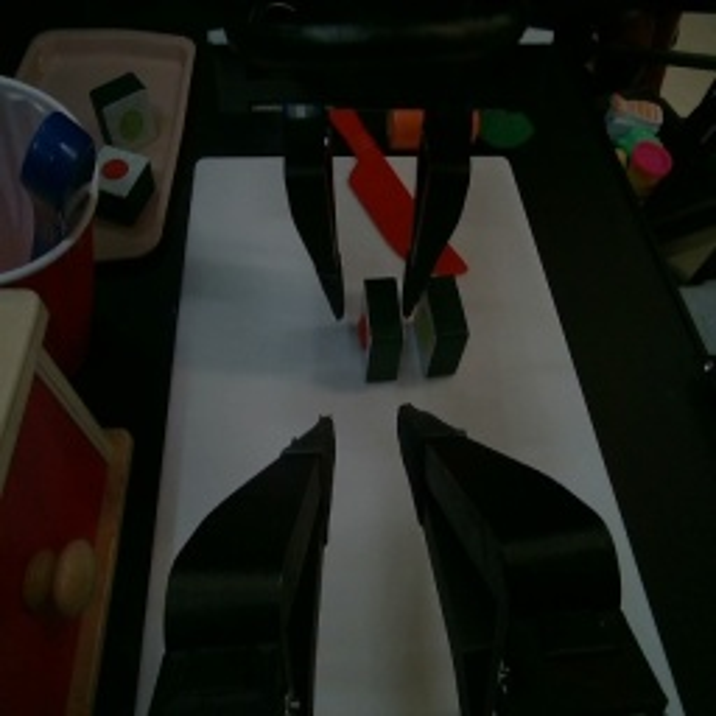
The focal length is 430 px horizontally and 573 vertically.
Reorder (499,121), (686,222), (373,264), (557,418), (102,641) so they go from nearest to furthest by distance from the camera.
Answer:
(102,641) → (557,418) → (373,264) → (499,121) → (686,222)

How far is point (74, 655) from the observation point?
18.7cm

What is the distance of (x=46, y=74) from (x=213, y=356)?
27.1 cm

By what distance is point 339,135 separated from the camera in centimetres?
34.9

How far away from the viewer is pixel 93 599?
0.198 m

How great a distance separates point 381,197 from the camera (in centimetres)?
32.1

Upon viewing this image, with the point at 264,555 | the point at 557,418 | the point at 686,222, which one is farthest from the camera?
the point at 686,222

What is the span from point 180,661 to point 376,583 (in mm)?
154

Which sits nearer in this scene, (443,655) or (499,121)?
(443,655)

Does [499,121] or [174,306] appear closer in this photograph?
[174,306]

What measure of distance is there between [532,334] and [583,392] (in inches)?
1.59

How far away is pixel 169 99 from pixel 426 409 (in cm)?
29.1

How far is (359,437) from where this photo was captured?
9.54 inches

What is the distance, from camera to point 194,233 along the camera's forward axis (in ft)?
0.985

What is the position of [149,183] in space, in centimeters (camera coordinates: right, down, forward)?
(-15.0, -9.4, 30.5)

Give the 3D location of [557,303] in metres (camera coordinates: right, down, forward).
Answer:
(0.135, -0.029, 0.293)

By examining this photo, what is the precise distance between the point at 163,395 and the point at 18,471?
0.095 m

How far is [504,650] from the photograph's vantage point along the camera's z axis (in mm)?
73

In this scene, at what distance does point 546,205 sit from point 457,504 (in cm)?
29.5

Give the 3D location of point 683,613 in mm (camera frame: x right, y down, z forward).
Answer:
(162, 95, 213)

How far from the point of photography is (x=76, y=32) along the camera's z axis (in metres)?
0.373

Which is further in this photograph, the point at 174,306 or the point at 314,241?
the point at 174,306

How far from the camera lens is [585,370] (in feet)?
0.889
